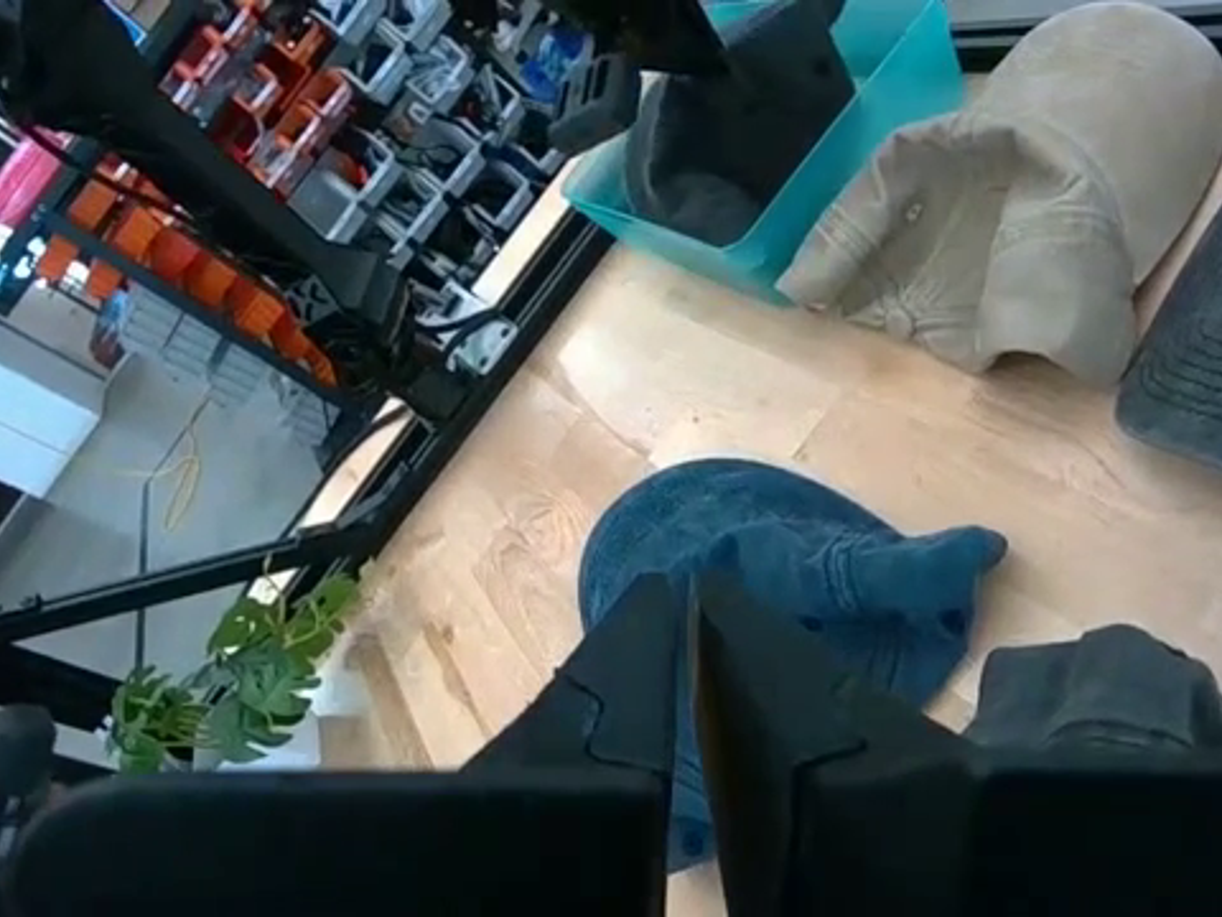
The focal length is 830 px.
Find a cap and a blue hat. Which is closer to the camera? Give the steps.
Cap: at (1029, 177), depth ≈ 35.4 cm
Blue hat: at (724, 513), depth ≈ 40.7 cm
Depths: 35.4 < 40.7
Closer: cap
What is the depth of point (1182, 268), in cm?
33.6
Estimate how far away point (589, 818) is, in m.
0.03
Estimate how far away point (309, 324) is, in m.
0.60
